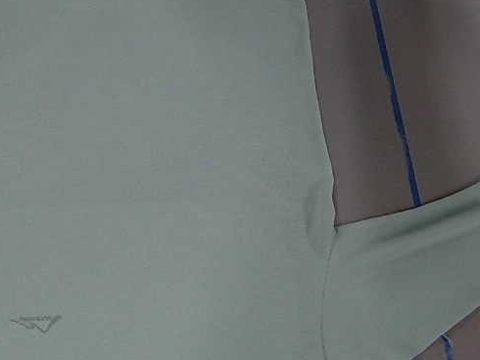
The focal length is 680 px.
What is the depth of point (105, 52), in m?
0.945
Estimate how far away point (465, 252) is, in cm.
84.5
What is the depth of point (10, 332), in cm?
78.2
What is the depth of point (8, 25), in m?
0.960
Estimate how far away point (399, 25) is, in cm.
99.6
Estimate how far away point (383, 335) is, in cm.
79.7
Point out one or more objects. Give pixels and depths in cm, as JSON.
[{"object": "green long-sleeve shirt", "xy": [124, 279], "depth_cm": 81.4}]
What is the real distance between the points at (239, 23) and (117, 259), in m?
0.390
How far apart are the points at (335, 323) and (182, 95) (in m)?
0.353
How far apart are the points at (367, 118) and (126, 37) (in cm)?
35.2
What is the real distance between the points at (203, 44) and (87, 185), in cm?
26.9
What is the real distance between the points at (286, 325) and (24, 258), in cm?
32.3
